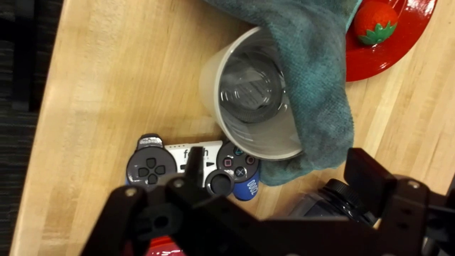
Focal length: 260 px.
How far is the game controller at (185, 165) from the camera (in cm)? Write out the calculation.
True size ≈ 13.3 cm
Opposite edges: (129, 159), (258, 173)
Apparent size = √((258 − 129)² + (173 − 159)²) = 130 px
Distance from the camera = focal length × true size ÷ apparent size = 260 × 13.3 ÷ 130 = 26.6 cm
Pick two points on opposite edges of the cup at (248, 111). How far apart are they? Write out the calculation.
True size ≈ 8.4 cm
Opposite edges: (231, 43), (260, 158)
Apparent size = √((260 − 231)² + (158 − 43)²) = 119 px
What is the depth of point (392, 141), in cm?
37.7
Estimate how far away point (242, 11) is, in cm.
18.0
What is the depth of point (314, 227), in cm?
9.2
